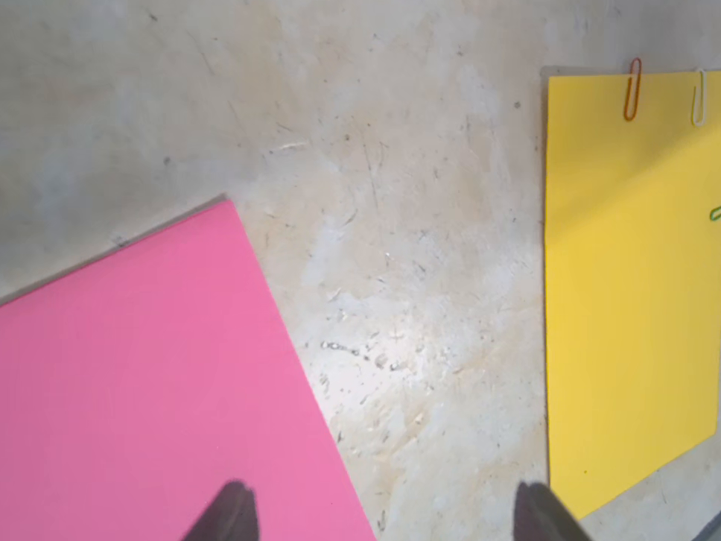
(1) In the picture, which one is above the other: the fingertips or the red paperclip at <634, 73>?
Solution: The red paperclip at <634, 73>
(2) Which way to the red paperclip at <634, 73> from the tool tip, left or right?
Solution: Right
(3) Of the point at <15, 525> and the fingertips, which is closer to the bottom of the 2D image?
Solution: The point at <15, 525>
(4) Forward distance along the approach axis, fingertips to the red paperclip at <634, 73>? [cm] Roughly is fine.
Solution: 18 centimeters
